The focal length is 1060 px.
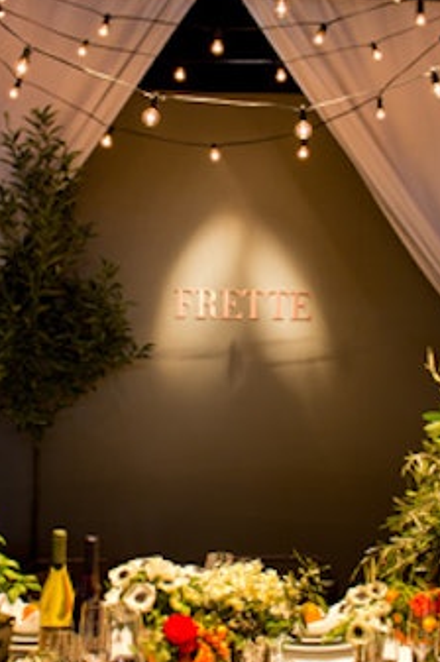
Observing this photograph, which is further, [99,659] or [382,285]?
[382,285]

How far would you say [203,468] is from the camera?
499cm

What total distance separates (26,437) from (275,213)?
157 centimetres

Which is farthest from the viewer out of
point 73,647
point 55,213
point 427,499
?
point 55,213

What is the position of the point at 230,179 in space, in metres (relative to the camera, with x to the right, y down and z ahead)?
(0.05, -0.73, 5.04)

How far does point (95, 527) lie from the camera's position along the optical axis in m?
4.90

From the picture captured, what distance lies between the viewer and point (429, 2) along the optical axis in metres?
4.92

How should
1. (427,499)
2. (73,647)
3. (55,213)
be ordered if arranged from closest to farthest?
1. (73,647)
2. (427,499)
3. (55,213)

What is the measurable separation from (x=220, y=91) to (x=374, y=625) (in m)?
3.19

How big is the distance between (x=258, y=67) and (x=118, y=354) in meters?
1.58

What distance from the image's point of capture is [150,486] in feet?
16.2

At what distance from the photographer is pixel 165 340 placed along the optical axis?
4977 mm

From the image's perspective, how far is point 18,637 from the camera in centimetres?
303

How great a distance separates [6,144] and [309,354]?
1713 millimetres

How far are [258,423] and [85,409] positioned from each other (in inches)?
32.1

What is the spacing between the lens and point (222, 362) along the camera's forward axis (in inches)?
197

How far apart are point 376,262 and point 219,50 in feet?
4.16

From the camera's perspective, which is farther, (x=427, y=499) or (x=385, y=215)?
(x=385, y=215)

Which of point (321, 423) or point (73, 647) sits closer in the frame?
point (73, 647)

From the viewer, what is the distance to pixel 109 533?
490 cm

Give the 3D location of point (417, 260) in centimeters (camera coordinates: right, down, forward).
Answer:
(91, -33, 485)

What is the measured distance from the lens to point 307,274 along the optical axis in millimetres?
5061

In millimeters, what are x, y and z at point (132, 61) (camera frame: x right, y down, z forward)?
(-394, -1213, 4711)
